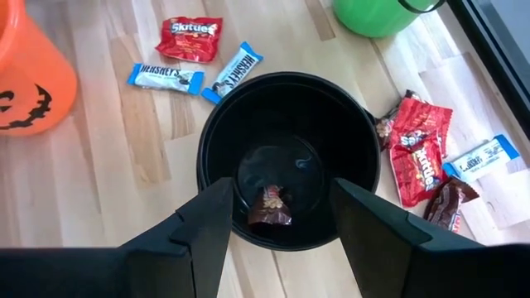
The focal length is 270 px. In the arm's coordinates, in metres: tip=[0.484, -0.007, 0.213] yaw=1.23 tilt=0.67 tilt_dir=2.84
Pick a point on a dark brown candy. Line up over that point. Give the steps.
Dark brown candy: pixel (271, 206)
Going straight down, the gripper lands at: (280, 215)
Error right in the image ≈ -0.007 m
Error up in the image ≈ 0.009 m
Image right, in the arm's axes = (cos(yaw), sin(yaw)) = (cos(1.23), sin(1.23)) = (0.334, 0.942)
Image up, in the arm's axes = (-sin(yaw), cos(yaw)) = (-0.942, 0.334)
Move = error right × image right + error up × image up = -0.007 × (0.334, 0.942) + 0.009 × (-0.942, 0.334) = (-0.011, -0.004) m
Goal = tip + move = (0.484, -0.007) + (-0.011, -0.004) = (0.473, -0.011) m
Length of the move = √((-0.011)² + (-0.004)²) = 0.012 m
Lined up already (within 0.02 m)? 0.012 < 0.02, so yes
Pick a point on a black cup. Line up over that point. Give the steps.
Black cup: pixel (288, 157)
Going straight down, the gripper lands at: (280, 215)
Error right in the image ≈ 0.014 m
Error up in the image ≈ 0.075 m
Image right, in the arm's axes = (cos(yaw), sin(yaw)) = (cos(1.23), sin(1.23)) = (0.334, 0.942)
Image up, in the arm's axes = (-sin(yaw), cos(yaw)) = (-0.942, 0.334)
Move = error right × image right + error up × image up = 0.014 × (0.334, 0.942) + 0.075 × (-0.942, 0.334) = (-0.066, 0.038) m
Goal = tip + move = (0.484, -0.007) + (-0.066, 0.038) = (0.418, 0.031) m
Length of the move = √((-0.066)² + 0.038²) = 0.076 m
Lined up already (within 0.02 m)? 0.076 ≥ 0.02, so no
